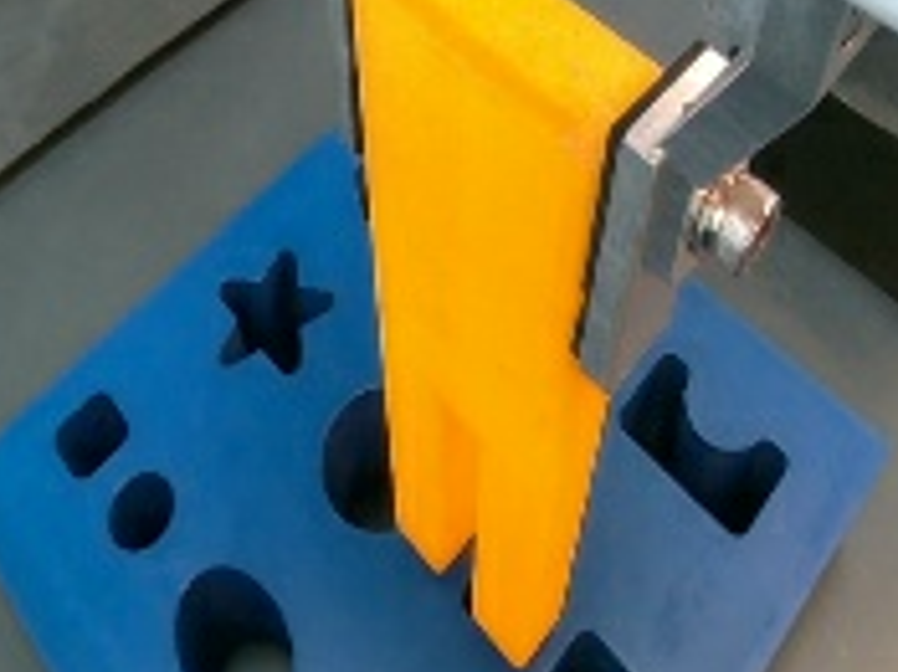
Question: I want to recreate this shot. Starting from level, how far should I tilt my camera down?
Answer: Approximately 52 degrees

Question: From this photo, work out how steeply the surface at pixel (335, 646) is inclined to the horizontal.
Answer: Approximately 0 degrees

